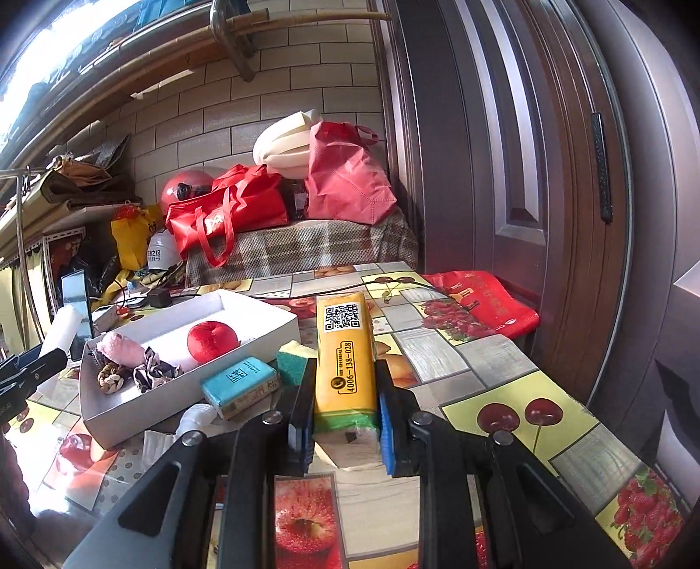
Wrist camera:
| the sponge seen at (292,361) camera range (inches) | 10.5 |
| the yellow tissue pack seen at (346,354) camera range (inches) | 4.1 |
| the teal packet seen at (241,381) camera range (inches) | 9.6 |
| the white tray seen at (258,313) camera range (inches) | 16.1 |
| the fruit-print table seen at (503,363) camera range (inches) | 10.2 |
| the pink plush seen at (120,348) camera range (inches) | 10.6 |
